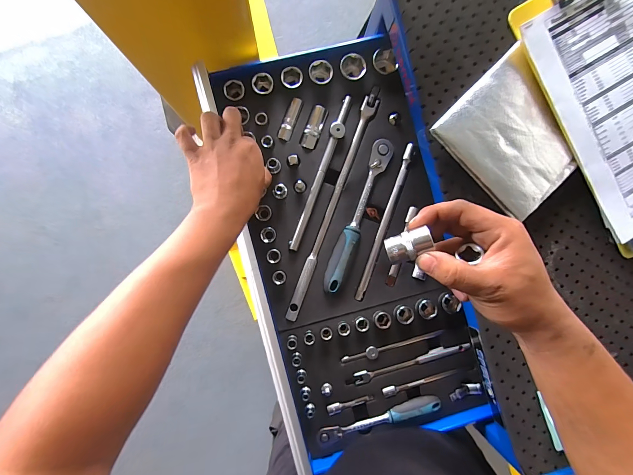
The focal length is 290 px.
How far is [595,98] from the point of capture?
35.7 cm

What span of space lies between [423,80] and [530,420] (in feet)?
1.459

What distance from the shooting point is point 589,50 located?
356 mm

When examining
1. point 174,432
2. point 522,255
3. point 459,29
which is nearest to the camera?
point 522,255

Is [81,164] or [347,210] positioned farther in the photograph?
[81,164]

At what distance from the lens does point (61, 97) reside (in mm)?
1202

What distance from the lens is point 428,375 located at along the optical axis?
44.2cm

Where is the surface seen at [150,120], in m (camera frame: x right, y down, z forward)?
(-0.725, -0.510, 1.274)

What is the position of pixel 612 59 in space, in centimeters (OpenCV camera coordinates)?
(36.4, -21.9, 36.0)

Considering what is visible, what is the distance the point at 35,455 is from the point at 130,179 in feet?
4.400

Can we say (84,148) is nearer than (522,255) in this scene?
No

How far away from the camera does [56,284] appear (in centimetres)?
130.0

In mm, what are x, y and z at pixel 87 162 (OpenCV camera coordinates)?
(-956, -314, 1219)

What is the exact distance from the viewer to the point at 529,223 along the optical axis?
1.227ft

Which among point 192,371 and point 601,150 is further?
point 192,371

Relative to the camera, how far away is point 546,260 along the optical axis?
37.8cm

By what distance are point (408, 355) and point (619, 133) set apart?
398mm

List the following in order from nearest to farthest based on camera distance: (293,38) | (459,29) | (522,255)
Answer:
(522,255), (459,29), (293,38)

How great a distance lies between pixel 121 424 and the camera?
0.223 metres

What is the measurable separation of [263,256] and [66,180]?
49.99 inches

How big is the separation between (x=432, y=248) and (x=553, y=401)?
18.3 centimetres

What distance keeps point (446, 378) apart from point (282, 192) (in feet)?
1.239

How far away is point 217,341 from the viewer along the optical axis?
1.246 metres
